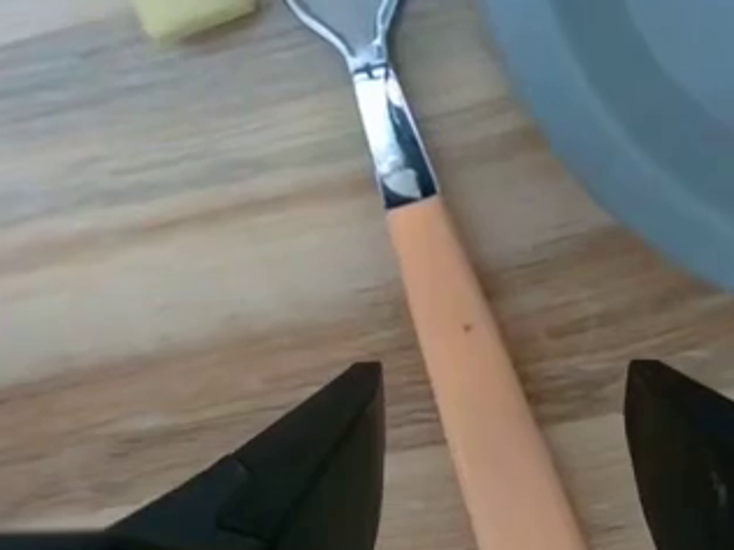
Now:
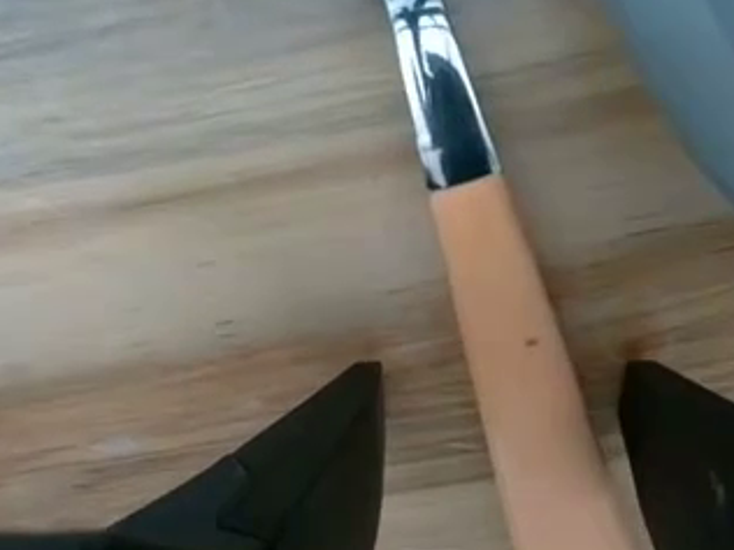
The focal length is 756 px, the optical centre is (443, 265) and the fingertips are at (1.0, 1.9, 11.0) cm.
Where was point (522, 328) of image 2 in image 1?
[460, 318]
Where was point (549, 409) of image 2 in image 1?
[488, 386]
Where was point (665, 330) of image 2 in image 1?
[586, 317]
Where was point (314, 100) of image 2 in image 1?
[296, 140]
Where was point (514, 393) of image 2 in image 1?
[457, 369]
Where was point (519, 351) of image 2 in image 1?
[459, 337]
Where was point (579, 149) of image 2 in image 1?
[507, 172]
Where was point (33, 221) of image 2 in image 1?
[80, 239]
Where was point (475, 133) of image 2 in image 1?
[419, 163]
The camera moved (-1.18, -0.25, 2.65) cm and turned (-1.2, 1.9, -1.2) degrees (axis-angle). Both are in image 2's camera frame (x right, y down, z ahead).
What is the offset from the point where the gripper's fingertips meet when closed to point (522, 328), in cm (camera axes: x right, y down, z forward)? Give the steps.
In image 1: (460, 318)
Lens distortion: small
With the camera's turn undone = (460, 318) rotated by (1.2, -1.9, 1.2) degrees = (434, 302)
Shift in x = 434 - 522 = -88 px
Pixels from centre = 434 - 443 = -9 px
Depth = (focal length * move right - pixels from centre * move ahead) / shift = (756 * (-1.18) - (-9) * 2.65) / (-88) = (-892.08 - (-23.85)) / (-88) = -868.23 / (-88) = 9.9 cm
Right of the camera = (x - centre x) * depth / focal length = (522 - 443) * 9.9 / 756 = 1.0 cm
Down from the camera = (y - centre y) * depth / focal length = (328 - 265) * 9.9 / 756 = 0.8 cm
Offset = (right, down, depth) - fingertips = (1.0, 0.8, 9.9) - (1.0, 1.9, 11.0) = (0.0, -1.1, -1.1) cm
Would closing now pinch that exact spot? maybe
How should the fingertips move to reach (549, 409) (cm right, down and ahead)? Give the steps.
In image 1: (488, 386)
Lens distortion: small
With the camera's turn undone = (488, 386) rotated by (1.2, -1.9, 1.2) degrees = (460, 370)
Shift in x = 460 - 549 = -89 px
Pixels from centre = 460 - 443 = 17 px
Depth = (focal length * move right - pixels from centre * move ahead) / shift = (756 * (-1.18) - 17 * 2.65) / (-89) = (-892.08 - 45.05) / (-89) = -937.13 / (-89) = 10.5 cm
Right of the camera = (x - centre x) * depth / focal length = (549 - 443) * 10.5 / 756 = 1.5 cm
Down from the camera = (y - centre y) * depth / focal length = (409 - 265) * 10.5 / 756 = 2.0 cm
Offset = (right, down, depth) - fingertips = (1.5, 2.0, 10.5) - (1.0, 1.9, 11.0) = (0.5, 0.1, -0.5) cm
Would closing now pinch that exact spot? yes
